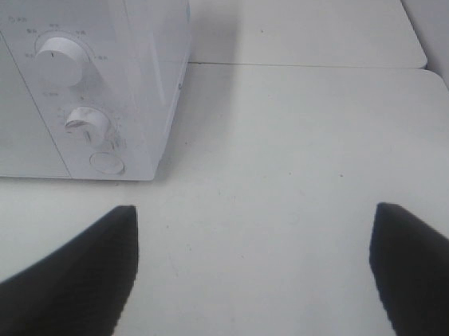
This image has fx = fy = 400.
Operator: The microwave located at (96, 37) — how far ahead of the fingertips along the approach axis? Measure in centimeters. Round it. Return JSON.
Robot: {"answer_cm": 22}
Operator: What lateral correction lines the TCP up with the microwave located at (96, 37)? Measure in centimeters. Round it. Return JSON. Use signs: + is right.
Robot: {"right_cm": -12}
